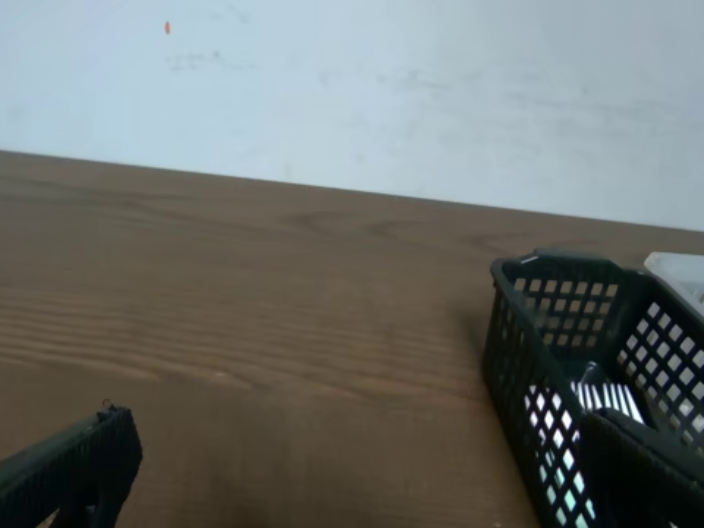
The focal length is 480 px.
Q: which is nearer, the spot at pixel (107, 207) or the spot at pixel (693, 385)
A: The spot at pixel (693, 385).
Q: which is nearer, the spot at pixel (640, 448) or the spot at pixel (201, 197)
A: The spot at pixel (640, 448).
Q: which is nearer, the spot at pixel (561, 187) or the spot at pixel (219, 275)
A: The spot at pixel (219, 275).
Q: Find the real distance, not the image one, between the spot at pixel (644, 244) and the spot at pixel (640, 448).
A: About 604 millimeters.
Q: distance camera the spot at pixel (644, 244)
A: About 585 millimeters.
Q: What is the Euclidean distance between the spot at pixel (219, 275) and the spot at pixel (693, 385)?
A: About 362 millimeters.
